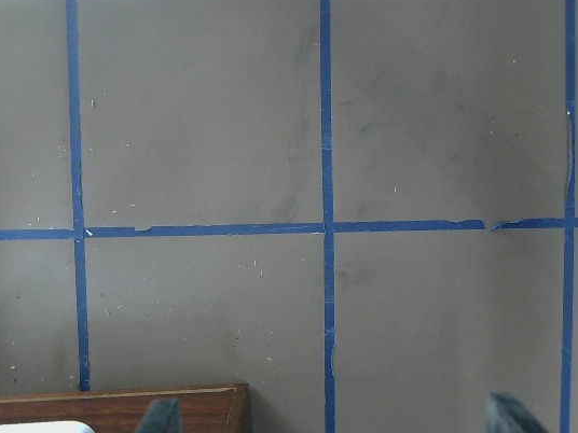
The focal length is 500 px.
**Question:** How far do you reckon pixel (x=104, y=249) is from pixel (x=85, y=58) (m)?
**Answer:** 0.184

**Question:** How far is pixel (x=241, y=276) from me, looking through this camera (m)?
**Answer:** 0.491

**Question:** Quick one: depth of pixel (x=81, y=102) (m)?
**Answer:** 0.484

